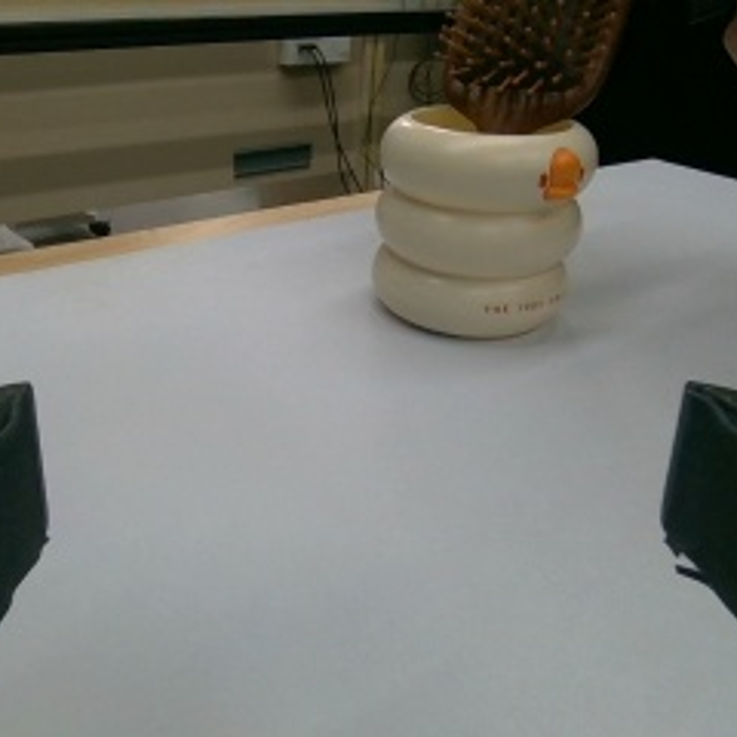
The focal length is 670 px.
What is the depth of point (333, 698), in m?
0.171
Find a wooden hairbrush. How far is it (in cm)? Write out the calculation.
Pixel: (529, 50)
Opposite edges: (446, 67), (606, 67)
Span in pixels = 606 - 446 = 160 px
Actual span ≈ 7.4 cm
Depth = focal length × actual span / span in pixels = 670 × 7.4 / 160 = 31.0 cm
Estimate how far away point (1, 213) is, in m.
1.381
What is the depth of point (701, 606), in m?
0.196
